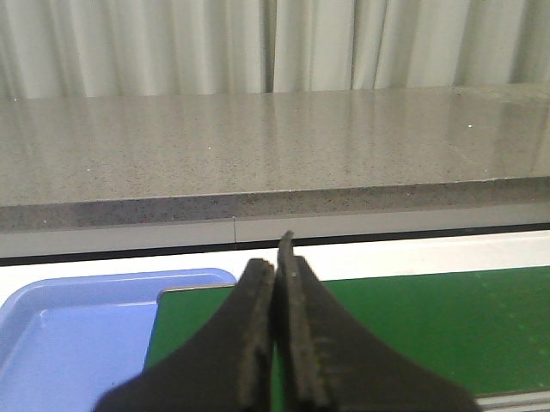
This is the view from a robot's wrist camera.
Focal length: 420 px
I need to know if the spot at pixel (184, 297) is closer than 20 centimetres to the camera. No
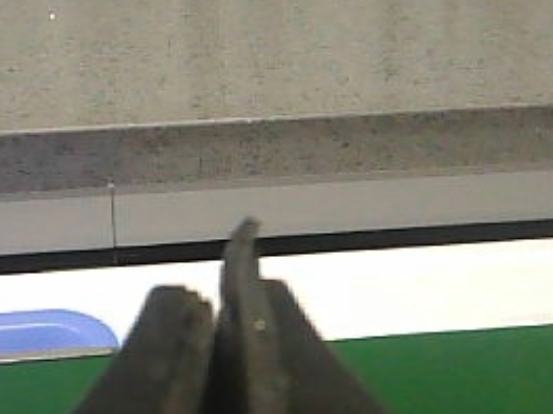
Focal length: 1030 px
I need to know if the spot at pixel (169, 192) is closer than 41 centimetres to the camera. No
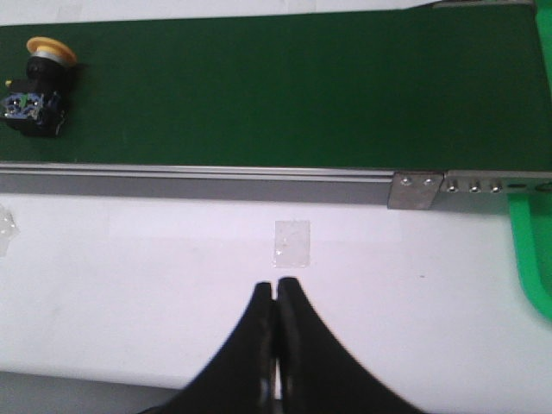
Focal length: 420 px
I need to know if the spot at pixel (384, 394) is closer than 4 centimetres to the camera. No
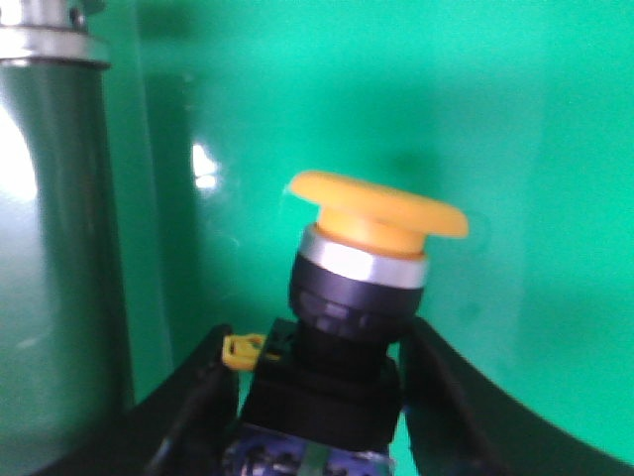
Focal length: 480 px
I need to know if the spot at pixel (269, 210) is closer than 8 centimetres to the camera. No
